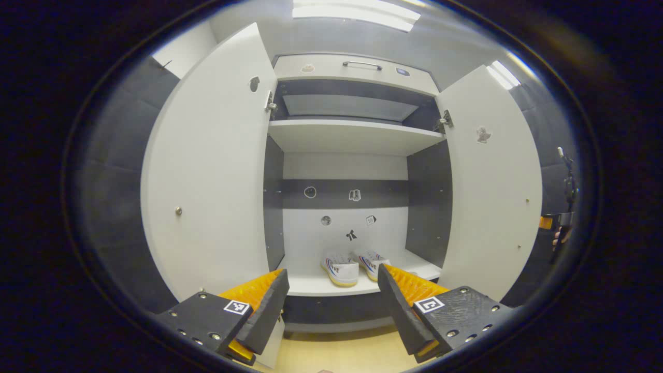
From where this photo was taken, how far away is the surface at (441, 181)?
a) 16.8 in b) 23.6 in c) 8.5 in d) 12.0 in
a
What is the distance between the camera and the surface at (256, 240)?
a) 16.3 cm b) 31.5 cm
b
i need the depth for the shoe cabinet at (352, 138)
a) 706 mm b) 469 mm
b
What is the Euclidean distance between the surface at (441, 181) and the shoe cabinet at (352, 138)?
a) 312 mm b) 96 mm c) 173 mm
a
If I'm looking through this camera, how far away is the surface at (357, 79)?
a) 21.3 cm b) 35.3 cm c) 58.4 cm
b
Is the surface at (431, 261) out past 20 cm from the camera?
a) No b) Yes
b
